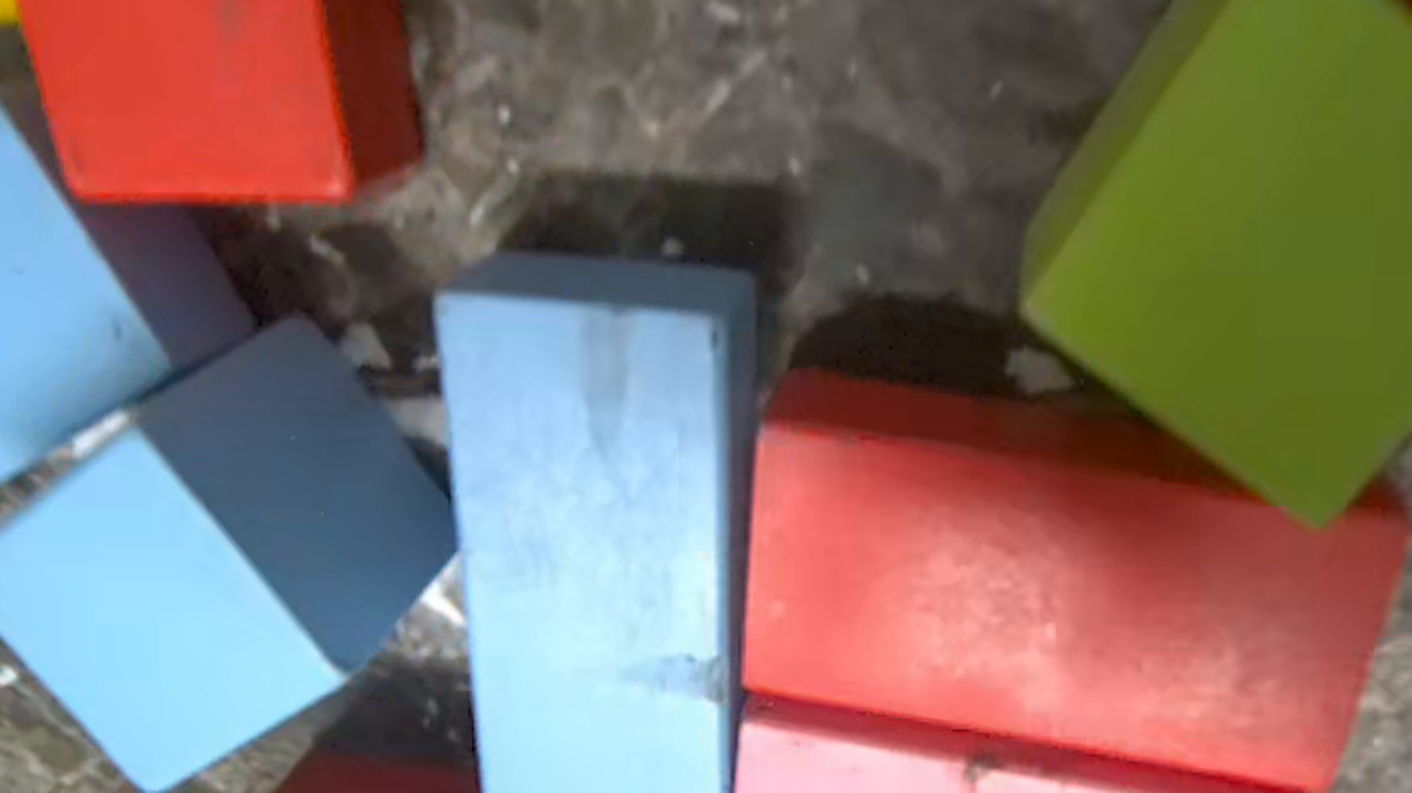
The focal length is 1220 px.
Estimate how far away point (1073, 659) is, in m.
0.120
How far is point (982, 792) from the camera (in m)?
0.128
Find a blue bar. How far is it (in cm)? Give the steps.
Position in the image: (601, 554)
Edge pixels: (465, 552), (741, 565)
Span in pixels = √((741 - 465)² + (565 - 552)²) = 276 px
Actual span ≈ 2.9 cm
Depth = focal length × actual span / span in pixels = 1220 × 2.9 / 276 = 12.8 cm
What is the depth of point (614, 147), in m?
0.121
